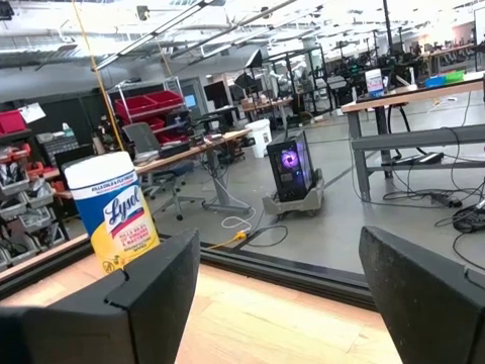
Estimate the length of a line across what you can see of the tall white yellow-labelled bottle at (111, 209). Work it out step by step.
Real span ≈ 9.7 cm
Edges: (83, 221), (142, 198)
Span in the image = √((142 - 83)² + (221 - 198)²) = 63 px
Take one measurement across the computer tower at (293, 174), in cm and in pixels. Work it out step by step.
Real span ≈ 47.9 cm
Edges: (286, 141), (299, 200)
Span in the image = √((299 - 286)² + (200 - 141)²) = 60 px
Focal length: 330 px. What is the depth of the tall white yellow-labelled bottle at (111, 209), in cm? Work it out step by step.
Depth = focal length × real span / span in the image = 330 × 9.7 / 63 = 50.8 cm
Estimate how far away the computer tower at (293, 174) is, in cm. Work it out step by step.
Depth = focal length × real span / span in the image = 330 × 47.9 / 60 = 263.4 cm
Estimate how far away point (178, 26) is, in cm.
466.1
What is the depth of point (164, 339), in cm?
7.5
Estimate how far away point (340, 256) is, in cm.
196.7
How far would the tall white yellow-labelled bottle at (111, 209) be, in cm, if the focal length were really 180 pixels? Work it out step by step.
Depth = focal length × real span / span in the image = 180 × 9.7 / 63 = 27.7 cm
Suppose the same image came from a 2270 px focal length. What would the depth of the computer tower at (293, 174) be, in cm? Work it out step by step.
Depth = focal length × real span / span in the image = 2270 × 47.9 / 60 = 1812.2 cm
